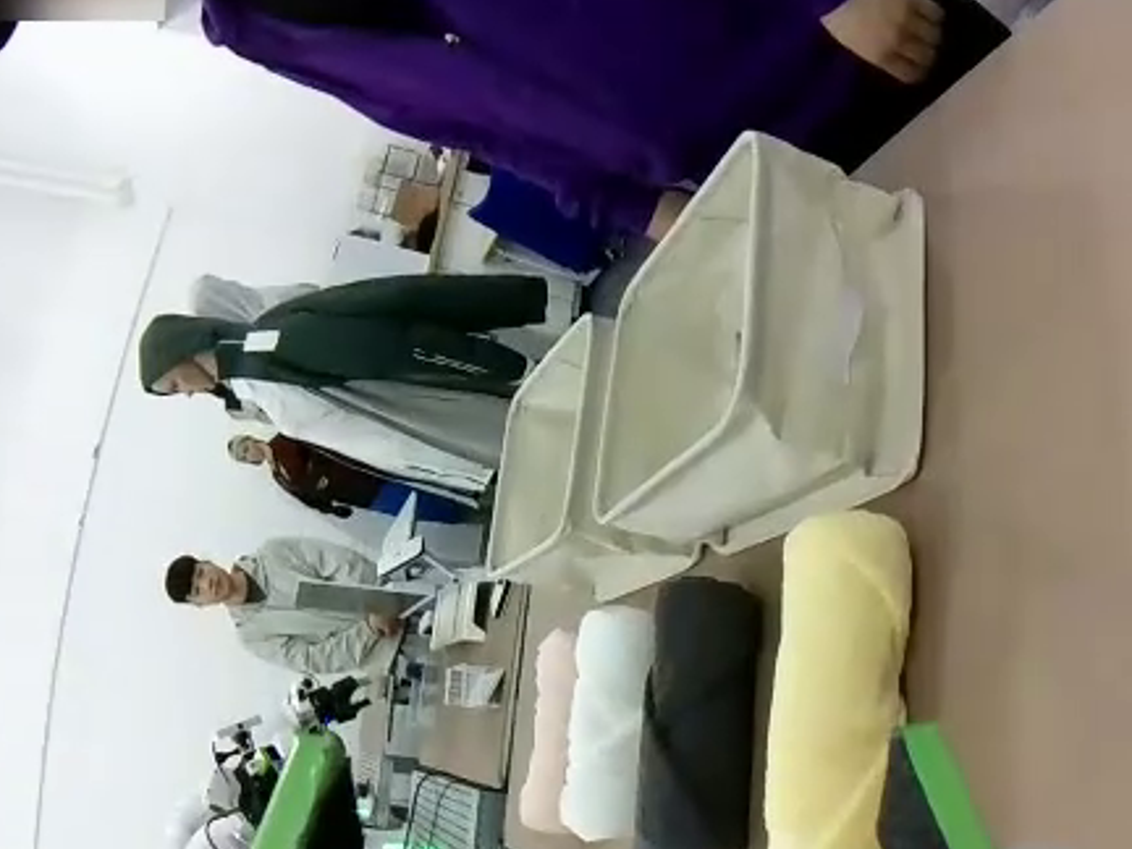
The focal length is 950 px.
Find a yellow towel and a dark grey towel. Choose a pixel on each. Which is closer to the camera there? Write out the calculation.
Yellow towel: at (834, 714), depth ≈ 50.7 cm
Dark grey towel: at (700, 687), depth ≈ 67.6 cm
Compare the depths: 50.7 < 67.6
Closer to the camera: yellow towel
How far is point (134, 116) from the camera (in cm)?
485.1
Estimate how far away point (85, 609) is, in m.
4.90
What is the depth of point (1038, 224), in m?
0.50
